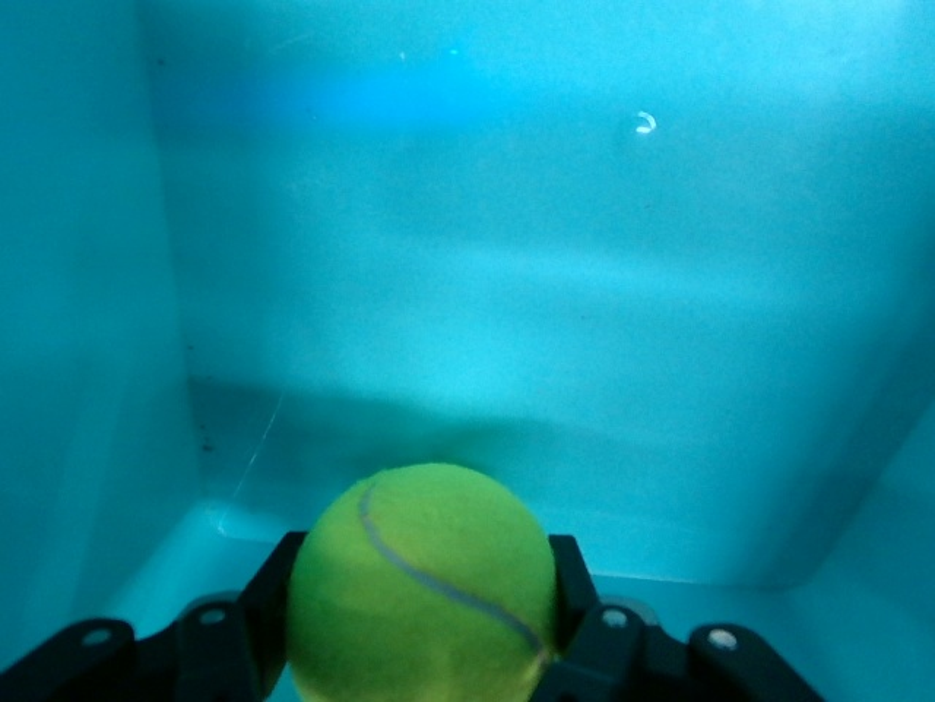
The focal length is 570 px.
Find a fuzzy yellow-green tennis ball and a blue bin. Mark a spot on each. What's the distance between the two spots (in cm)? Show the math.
Fuzzy yellow-green tennis ball: pixel (424, 581), depth: about 11.8 cm
Blue bin: pixel (595, 252), depth: about 14.7 cm
Gap across the image: about 8.5 cm
Depth gap = 14.7 - 11.8 = 2.9 cm
Distance = sqrt(gap across the image^2 + depth gap^2) = sqrt(8.5^2 + 2.9^2) = 9.0 cm
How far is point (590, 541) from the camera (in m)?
0.202
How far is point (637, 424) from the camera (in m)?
0.175
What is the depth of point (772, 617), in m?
0.206
